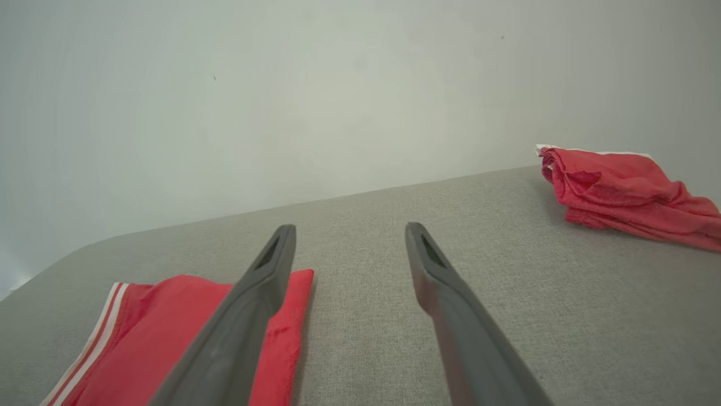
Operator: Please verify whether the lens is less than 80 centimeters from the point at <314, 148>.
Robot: Yes
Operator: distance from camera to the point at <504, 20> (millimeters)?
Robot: 500 millimeters
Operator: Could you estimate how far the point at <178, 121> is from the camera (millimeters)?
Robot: 621 millimeters
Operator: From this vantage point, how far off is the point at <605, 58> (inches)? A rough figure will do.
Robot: 20 inches
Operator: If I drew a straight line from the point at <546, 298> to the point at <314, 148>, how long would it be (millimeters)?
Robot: 533 millimeters
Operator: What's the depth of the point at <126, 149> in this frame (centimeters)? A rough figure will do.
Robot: 66 centimeters
